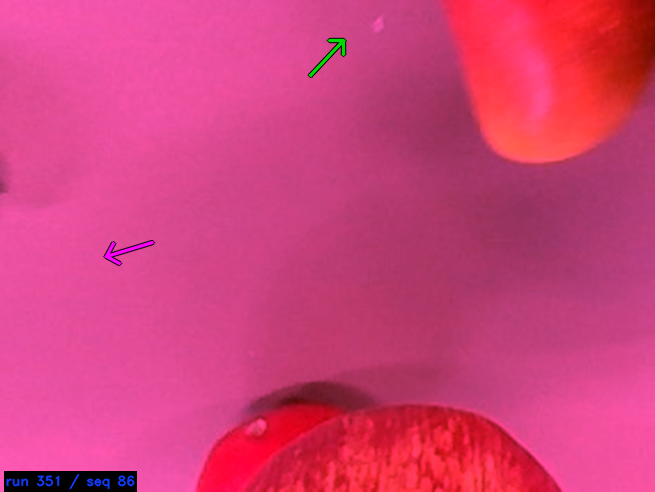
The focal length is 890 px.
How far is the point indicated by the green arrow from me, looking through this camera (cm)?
About 28.9 cm.
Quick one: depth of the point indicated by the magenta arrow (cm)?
Roughly 34.7 cm.
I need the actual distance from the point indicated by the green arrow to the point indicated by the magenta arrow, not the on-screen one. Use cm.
Roughly 12.6 cm in a straight line.
